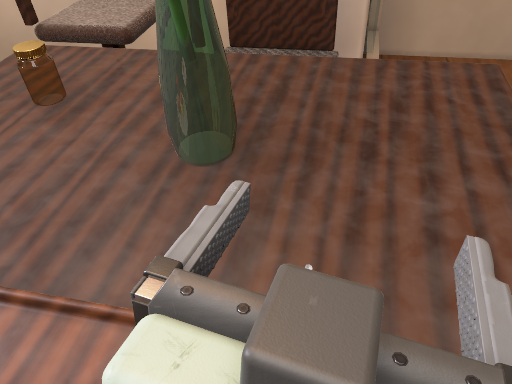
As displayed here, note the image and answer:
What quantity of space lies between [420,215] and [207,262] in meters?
0.47

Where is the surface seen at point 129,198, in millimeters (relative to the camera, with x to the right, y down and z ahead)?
(-197, 10, 636)

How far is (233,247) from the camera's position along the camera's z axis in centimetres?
55.0

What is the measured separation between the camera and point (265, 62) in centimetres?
99.1

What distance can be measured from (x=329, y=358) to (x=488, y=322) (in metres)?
0.09

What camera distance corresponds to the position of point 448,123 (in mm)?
753

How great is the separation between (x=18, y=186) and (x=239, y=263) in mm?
409

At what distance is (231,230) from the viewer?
8.16 inches

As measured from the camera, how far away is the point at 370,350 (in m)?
0.10

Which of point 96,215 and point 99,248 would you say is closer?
point 99,248

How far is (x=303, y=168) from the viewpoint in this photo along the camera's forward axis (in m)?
0.67

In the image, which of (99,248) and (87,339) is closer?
(87,339)

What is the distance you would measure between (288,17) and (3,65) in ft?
3.35

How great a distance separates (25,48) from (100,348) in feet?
2.15

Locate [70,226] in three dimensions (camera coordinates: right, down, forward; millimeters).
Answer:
(-271, 50, 595)

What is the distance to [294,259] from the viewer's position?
0.53 metres

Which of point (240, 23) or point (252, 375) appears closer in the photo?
point (252, 375)

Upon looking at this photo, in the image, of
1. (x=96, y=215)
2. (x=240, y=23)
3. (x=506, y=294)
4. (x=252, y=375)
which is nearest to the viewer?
(x=252, y=375)

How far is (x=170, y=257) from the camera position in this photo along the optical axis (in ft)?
0.56

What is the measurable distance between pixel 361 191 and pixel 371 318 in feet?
1.75

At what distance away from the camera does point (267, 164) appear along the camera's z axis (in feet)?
2.25

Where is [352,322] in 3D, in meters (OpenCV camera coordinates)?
(0.025, 0.034, 0.106)

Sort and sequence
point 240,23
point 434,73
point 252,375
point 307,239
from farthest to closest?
1. point 240,23
2. point 434,73
3. point 307,239
4. point 252,375
